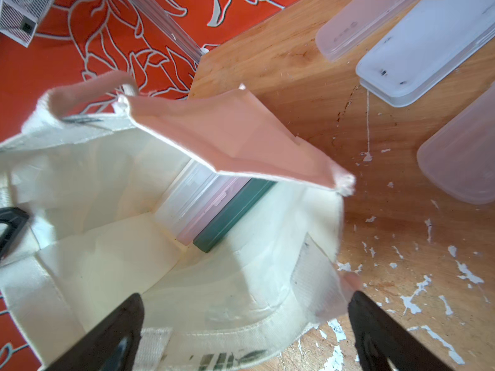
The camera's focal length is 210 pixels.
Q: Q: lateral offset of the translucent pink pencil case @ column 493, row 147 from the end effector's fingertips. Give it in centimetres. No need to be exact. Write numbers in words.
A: Right by twenty-two centimetres.
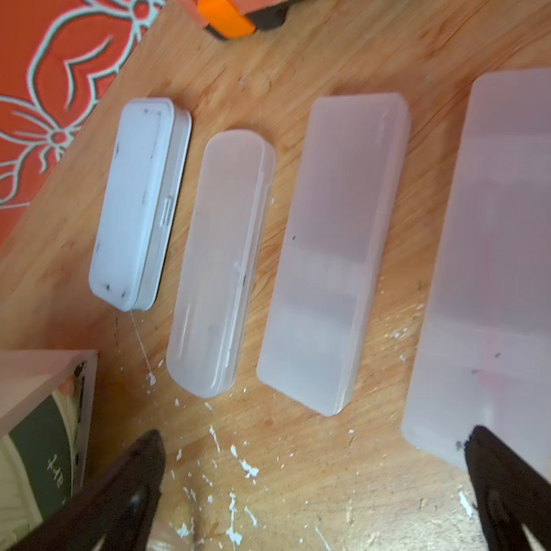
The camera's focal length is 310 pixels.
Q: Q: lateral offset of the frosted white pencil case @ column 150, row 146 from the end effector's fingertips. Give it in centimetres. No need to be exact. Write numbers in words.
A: Left by seventeen centimetres.
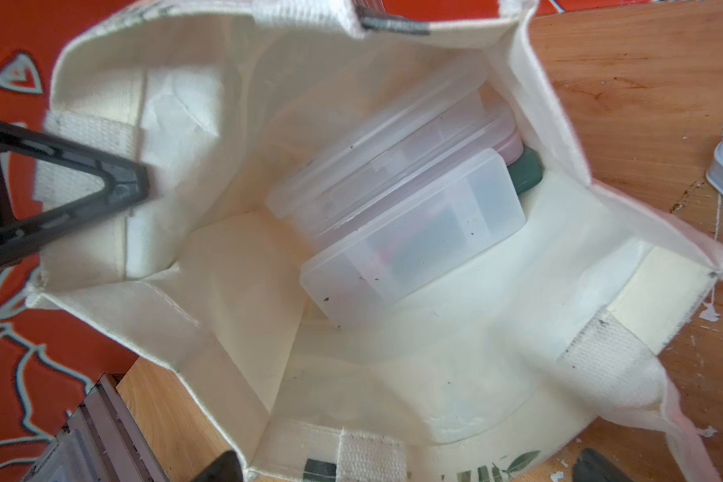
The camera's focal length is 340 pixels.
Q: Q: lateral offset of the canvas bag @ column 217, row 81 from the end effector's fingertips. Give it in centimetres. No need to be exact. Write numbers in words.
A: Left by nine centimetres.
